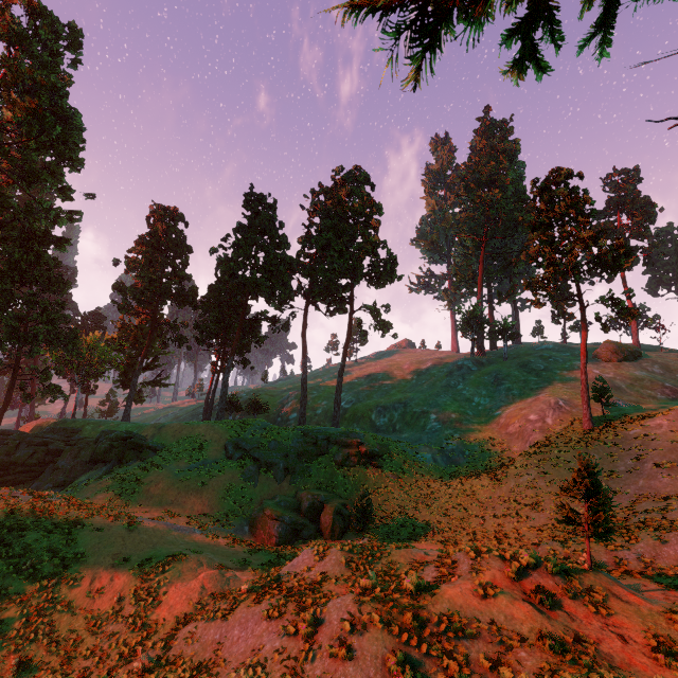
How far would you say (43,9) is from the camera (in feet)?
127

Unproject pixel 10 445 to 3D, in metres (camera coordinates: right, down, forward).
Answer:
(-33.78, 10.93, 34.81)

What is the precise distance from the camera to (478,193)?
61.6m

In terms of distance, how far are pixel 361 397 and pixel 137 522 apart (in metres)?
34.5

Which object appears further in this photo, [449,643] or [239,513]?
[239,513]

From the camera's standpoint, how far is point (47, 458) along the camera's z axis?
3497 centimetres

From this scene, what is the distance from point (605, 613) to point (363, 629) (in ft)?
22.1

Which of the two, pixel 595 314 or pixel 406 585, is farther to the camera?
pixel 595 314

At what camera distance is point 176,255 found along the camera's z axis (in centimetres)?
4888

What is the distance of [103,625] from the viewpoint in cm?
1493

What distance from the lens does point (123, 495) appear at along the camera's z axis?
1054 inches

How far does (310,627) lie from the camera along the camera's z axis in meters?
10.0

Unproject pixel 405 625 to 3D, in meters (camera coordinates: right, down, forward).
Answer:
(1.81, 7.85, 9.28)

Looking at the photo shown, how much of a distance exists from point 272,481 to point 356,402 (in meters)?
22.1

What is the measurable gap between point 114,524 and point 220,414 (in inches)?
715

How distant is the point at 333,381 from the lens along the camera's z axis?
6194 cm

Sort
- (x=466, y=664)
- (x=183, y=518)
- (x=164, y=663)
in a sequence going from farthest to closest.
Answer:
(x=183, y=518) > (x=164, y=663) > (x=466, y=664)

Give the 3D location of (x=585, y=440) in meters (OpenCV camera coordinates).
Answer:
(19.19, 7.88, 26.41)

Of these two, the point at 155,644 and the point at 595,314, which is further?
the point at 595,314

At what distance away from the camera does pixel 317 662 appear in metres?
8.90

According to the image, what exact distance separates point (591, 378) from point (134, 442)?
52.6 meters

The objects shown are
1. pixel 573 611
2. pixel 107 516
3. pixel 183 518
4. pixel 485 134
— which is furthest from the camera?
pixel 485 134

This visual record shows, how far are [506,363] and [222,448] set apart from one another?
140 ft
